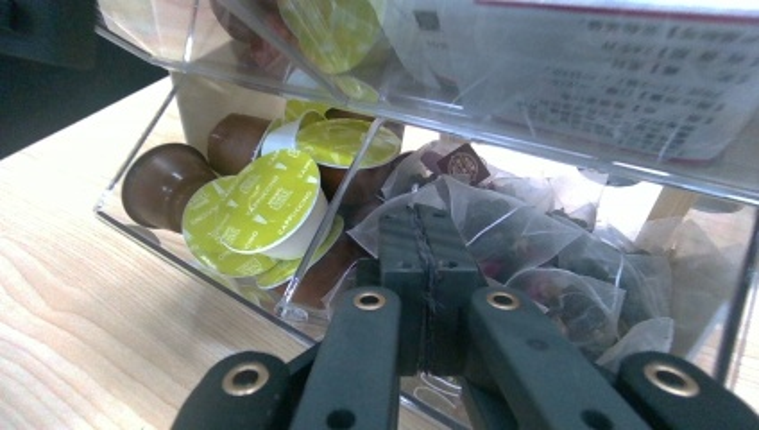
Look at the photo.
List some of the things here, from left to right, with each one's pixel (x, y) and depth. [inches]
brown coffee capsule: [156, 189]; 8.0 in
brown coffee capsule: [233, 142]; 8.7 in
brown coffee capsule: [330, 267]; 6.9 in

